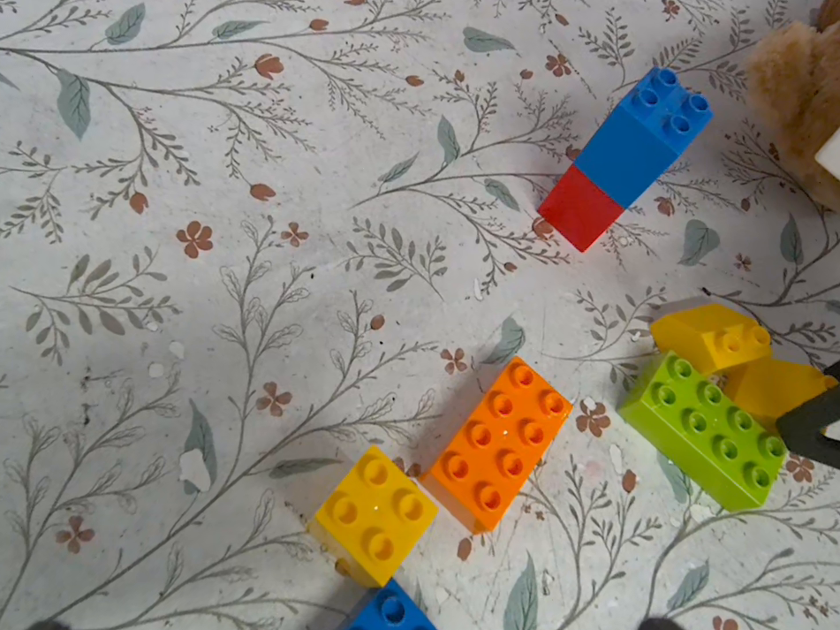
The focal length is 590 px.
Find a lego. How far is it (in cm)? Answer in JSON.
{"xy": [370, 524], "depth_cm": 19.9}
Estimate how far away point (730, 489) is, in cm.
24.9
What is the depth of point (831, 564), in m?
0.258
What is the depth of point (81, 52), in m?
0.297
